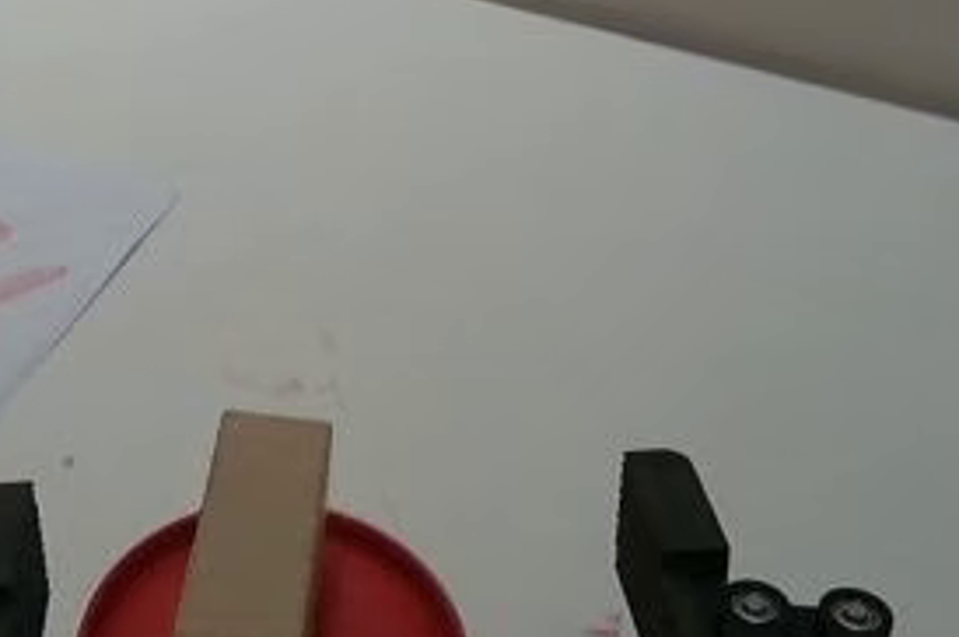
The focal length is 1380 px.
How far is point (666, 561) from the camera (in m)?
0.161
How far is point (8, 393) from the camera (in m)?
0.290
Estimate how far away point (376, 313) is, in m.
0.321
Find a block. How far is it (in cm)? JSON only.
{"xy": [253, 565], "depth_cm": 21.0}
